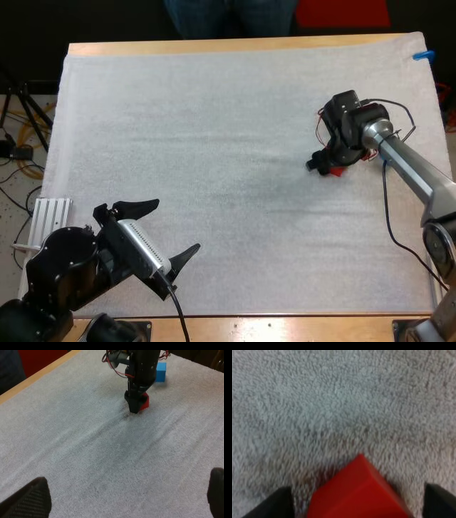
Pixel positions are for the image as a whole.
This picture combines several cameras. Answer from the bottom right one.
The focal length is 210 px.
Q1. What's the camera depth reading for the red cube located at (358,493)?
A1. The camera is 9.0 cm from the red cube located at (358,493).

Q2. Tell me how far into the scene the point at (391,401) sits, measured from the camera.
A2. Roughly 11.6 cm.

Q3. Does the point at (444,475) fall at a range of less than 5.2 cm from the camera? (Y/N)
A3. N.

